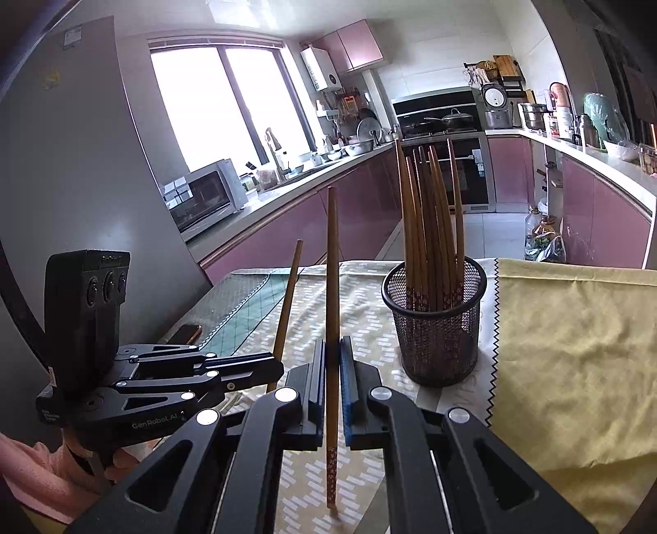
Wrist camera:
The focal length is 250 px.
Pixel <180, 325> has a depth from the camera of 49.0 cm.
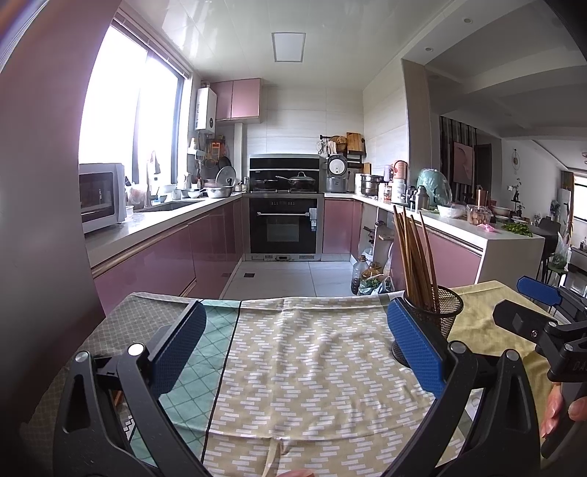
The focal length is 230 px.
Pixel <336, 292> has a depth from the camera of 194.5 cm.
